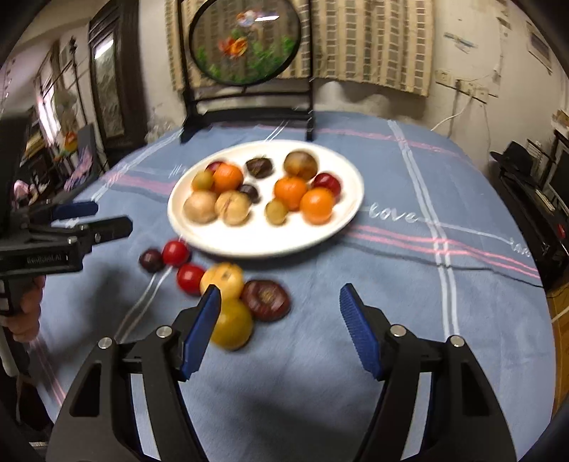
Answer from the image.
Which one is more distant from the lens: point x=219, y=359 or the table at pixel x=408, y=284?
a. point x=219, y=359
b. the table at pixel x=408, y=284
b. the table at pixel x=408, y=284
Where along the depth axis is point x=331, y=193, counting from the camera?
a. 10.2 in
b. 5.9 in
a. 10.2 in
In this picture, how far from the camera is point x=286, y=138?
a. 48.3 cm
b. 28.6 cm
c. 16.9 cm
a. 48.3 cm
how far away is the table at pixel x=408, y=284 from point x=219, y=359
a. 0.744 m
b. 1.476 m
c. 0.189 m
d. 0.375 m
c. 0.189 m
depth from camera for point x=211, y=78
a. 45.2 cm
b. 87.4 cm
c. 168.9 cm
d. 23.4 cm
a. 45.2 cm
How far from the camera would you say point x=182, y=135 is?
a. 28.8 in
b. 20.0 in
b. 20.0 in
